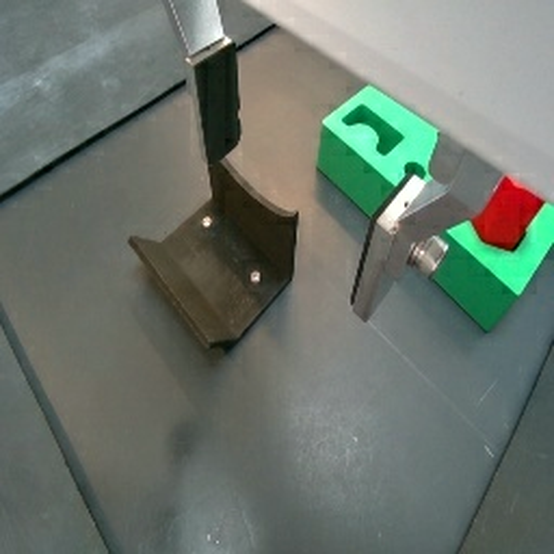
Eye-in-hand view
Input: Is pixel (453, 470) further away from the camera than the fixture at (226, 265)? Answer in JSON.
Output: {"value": false}
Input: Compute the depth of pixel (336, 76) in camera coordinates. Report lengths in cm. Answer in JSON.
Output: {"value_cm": 50.2}
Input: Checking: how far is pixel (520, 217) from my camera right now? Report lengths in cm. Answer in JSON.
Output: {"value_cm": 27.8}
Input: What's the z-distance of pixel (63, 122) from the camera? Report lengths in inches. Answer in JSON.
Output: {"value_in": 16.3}
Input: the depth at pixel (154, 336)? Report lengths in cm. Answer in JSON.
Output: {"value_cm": 31.7}
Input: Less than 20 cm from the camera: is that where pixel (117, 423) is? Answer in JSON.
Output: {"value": false}
